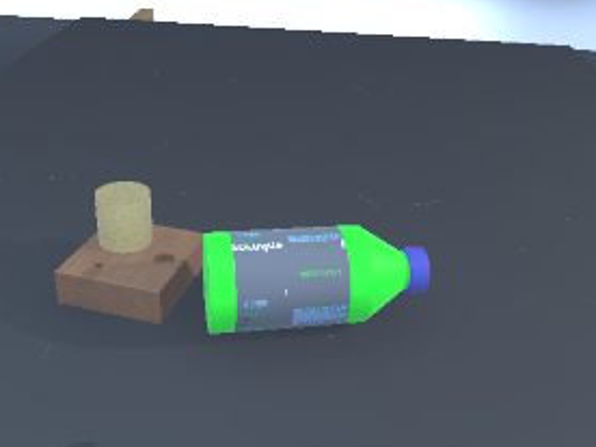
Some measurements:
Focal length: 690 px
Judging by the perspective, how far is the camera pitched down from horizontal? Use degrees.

28

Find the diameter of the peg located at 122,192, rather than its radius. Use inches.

1.5

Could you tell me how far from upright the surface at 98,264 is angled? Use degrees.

90

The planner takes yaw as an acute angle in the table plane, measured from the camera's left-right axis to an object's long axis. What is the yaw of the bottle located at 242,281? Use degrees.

11

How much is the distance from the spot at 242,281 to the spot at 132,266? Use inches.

3.7

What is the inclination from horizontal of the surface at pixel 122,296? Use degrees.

89

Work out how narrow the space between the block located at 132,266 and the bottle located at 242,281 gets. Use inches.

0.6

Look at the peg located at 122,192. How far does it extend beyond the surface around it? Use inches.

1.5

